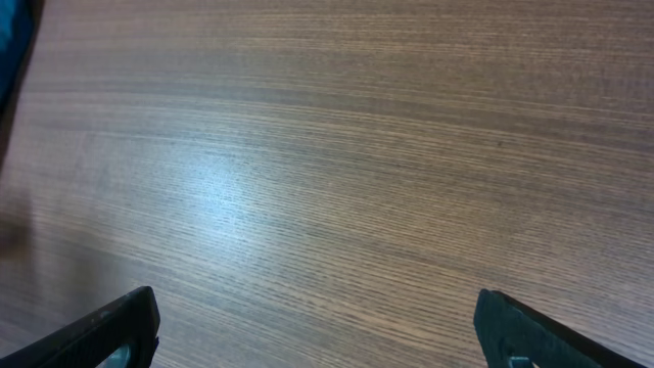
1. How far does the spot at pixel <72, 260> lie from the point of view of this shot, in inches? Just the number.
11.4
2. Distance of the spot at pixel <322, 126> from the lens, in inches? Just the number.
10.3
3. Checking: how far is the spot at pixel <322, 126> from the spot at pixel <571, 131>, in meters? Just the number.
0.170
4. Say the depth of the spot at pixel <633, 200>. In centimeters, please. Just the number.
19.5
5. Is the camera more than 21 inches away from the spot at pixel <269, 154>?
No.
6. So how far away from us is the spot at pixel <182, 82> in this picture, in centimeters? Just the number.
31.5
